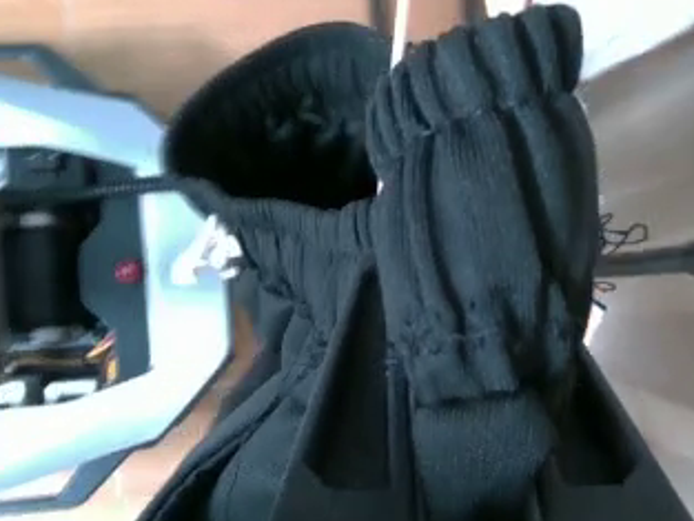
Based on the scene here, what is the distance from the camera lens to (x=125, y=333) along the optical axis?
99.9 centimetres

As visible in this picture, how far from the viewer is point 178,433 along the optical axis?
1222 mm

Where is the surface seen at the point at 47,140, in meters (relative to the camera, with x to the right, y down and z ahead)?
(-0.398, -0.158, 0.985)

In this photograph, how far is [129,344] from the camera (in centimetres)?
99.8

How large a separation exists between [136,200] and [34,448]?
13.85 inches

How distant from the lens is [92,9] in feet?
4.081

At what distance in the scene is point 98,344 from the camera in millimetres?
1033

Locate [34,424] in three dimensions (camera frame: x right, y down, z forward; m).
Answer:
(-0.405, 0.215, 0.940)

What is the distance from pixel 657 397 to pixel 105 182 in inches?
35.02

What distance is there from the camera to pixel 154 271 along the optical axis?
3.236 ft

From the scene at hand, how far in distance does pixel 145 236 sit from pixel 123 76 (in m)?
0.392

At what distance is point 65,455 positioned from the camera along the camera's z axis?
37.30 inches

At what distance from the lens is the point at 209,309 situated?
988mm

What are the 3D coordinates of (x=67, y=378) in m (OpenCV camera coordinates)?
(-0.396, 0.170, 1.034)

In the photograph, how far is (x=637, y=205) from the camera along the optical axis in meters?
1.105
